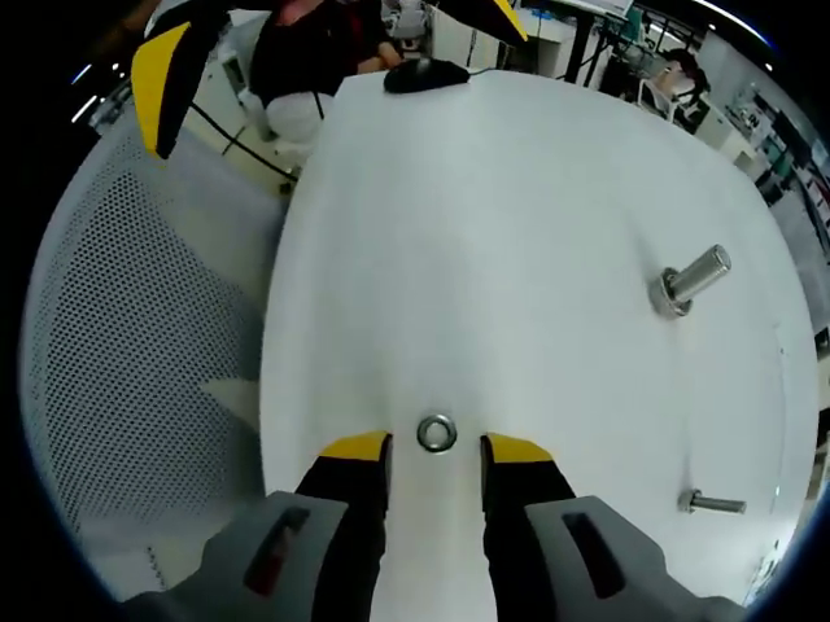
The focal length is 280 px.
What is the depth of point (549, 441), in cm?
11.9
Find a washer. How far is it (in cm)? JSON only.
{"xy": [437, 434], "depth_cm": 12.3}
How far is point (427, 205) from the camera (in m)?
0.17
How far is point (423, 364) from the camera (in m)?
0.14
